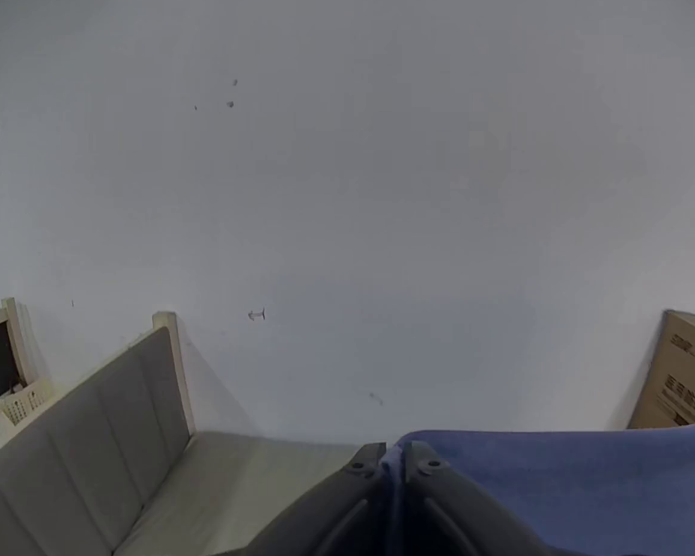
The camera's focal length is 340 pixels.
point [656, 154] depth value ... 66 cm
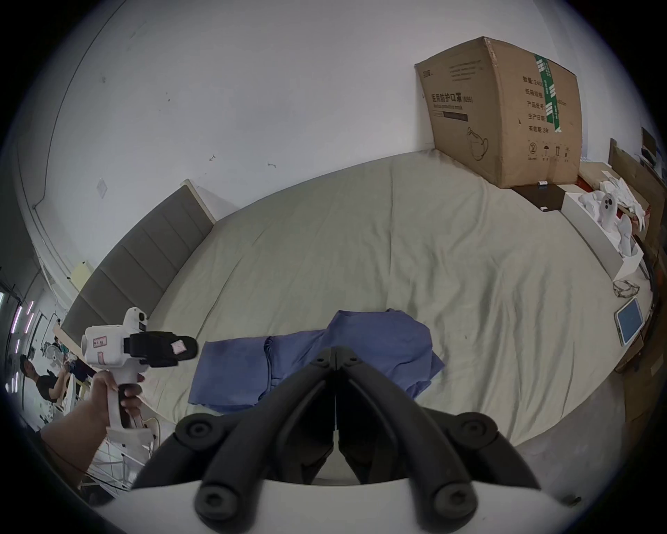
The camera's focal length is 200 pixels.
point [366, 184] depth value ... 74 cm
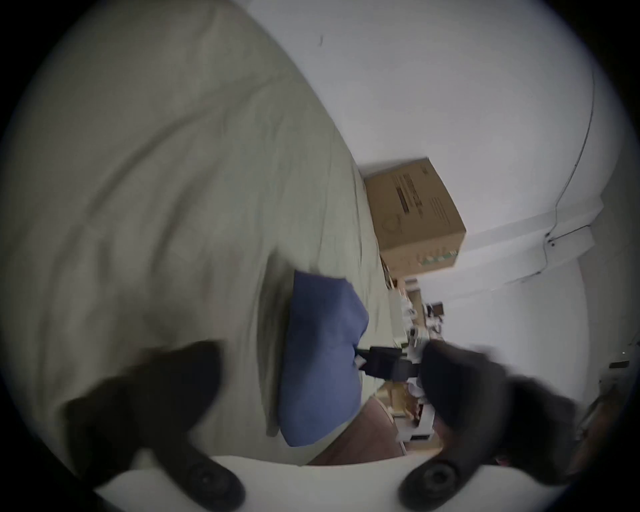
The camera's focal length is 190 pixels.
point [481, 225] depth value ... 171 cm
